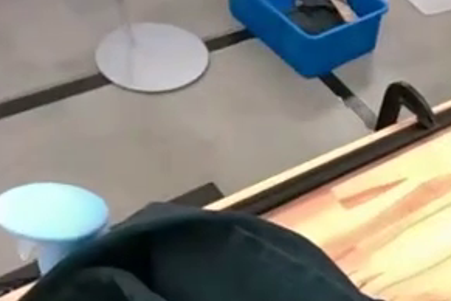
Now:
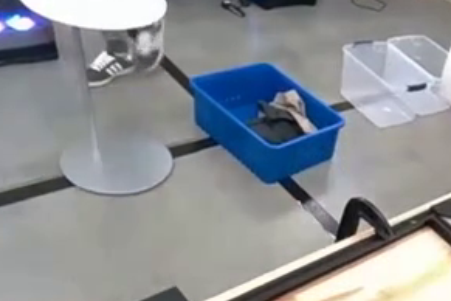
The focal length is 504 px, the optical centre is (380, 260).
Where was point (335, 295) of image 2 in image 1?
[374, 188]
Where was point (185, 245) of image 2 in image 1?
[225, 144]
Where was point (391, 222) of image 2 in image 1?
[435, 110]
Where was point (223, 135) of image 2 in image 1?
[260, 26]
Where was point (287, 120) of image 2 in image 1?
[326, 7]
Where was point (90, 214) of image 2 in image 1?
[130, 113]
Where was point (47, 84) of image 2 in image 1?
out of view
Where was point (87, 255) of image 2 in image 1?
[130, 154]
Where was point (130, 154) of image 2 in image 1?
[166, 48]
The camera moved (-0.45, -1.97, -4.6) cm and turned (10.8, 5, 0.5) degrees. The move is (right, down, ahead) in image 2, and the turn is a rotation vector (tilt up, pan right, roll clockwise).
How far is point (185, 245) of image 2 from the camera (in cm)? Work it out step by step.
Same point in image 1: (225, 144)
Lens distortion: small
With the camera's turn undone = (225, 144) rotated by (-10.8, -5, -0.5) degrees = (179, 241)
Shift in x = 179 − 185 = -6 px, too small to triangulate
Depth ≈ 202.4 cm
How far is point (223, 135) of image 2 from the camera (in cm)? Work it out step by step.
Same point in image 1: (260, 26)
Lens distortion: small
With the camera's turn undone = (260, 26) rotated by (-10.8, -5, -0.5) degrees = (220, 130)
Shift in y = 130 − 135 = -5 px, too small to triangulate
Depth ≈ 256.0 cm
